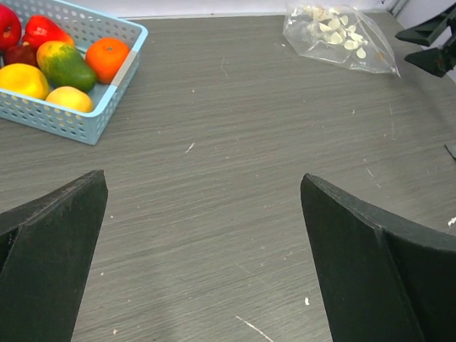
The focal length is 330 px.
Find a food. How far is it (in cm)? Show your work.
Location: (22, 55)
Edge pixels: (3, 54), (35, 55)
Size in the image = sqrt((35 - 3)^2 + (55 - 54)^2) = 32 px
Physical size: about 5.1 cm
Distance from the camera = focal length * physical size / size in the image = 330 * 5.1 / 32 = 52.6 cm
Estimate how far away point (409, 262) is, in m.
0.070
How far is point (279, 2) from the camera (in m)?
0.800
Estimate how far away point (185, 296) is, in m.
0.400
